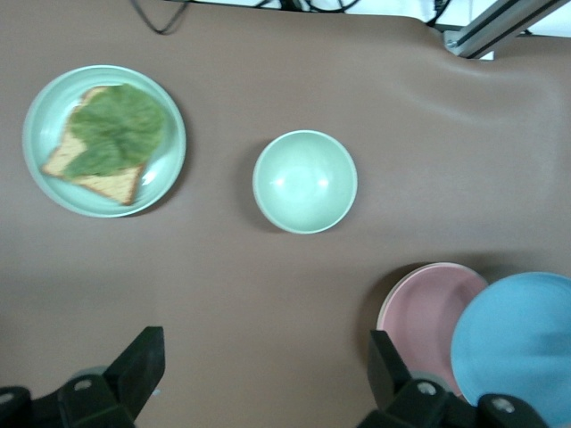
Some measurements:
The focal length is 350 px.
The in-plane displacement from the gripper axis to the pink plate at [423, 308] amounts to 21 centimeters to the right and 10 centimeters down.
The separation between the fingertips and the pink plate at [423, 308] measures 41 centimeters.
